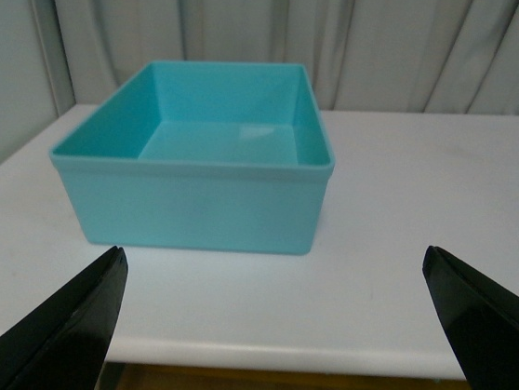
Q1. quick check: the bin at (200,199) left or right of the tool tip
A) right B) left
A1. B)

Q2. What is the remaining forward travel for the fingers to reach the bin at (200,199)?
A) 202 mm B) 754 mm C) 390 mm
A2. A)

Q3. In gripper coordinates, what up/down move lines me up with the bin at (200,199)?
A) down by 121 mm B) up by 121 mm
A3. A)

